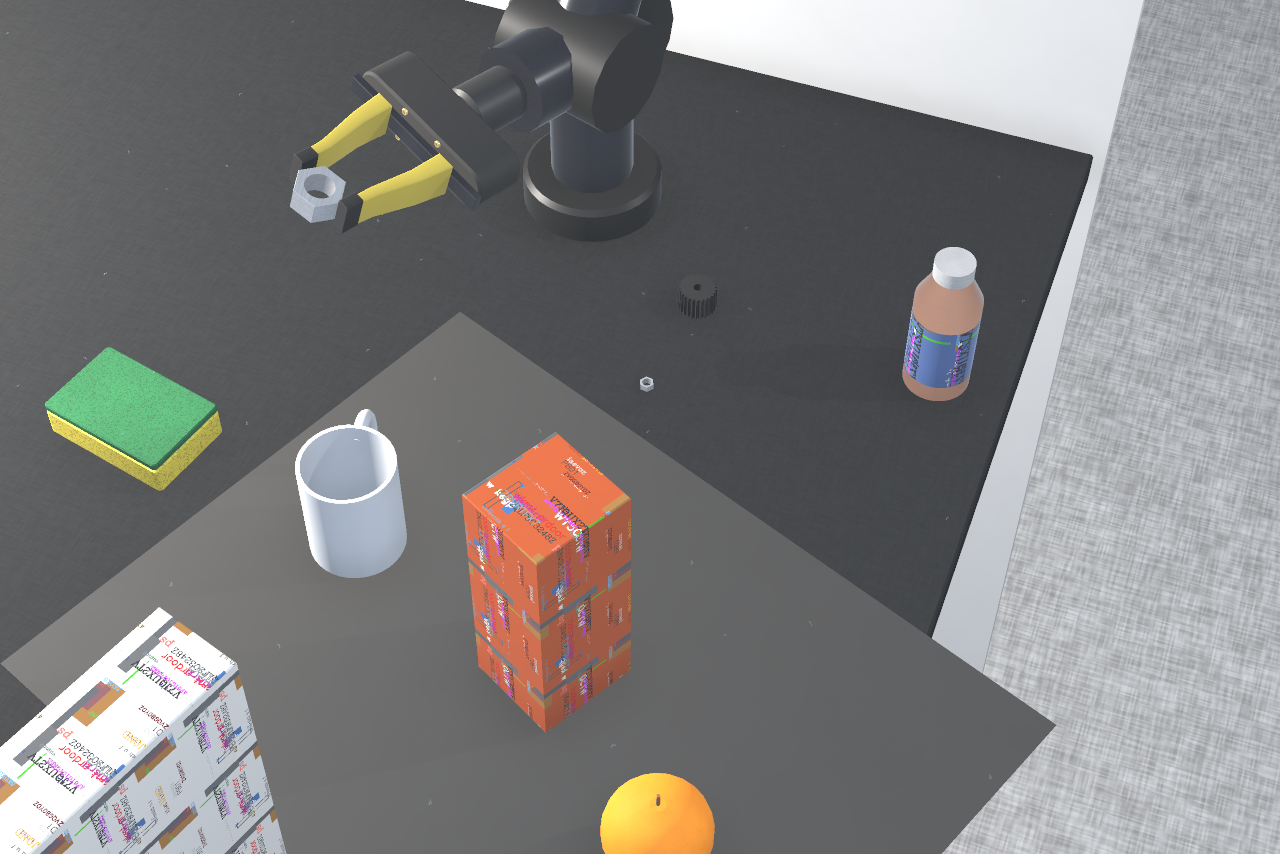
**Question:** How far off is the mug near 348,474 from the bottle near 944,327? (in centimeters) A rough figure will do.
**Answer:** approximately 44cm

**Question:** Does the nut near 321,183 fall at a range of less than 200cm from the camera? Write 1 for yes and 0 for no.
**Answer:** 1

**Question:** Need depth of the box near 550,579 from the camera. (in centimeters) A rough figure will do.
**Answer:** approximately 124cm

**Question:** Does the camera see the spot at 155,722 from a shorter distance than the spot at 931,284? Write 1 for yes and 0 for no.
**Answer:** 1

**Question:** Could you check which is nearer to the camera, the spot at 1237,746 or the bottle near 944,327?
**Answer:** the bottle near 944,327

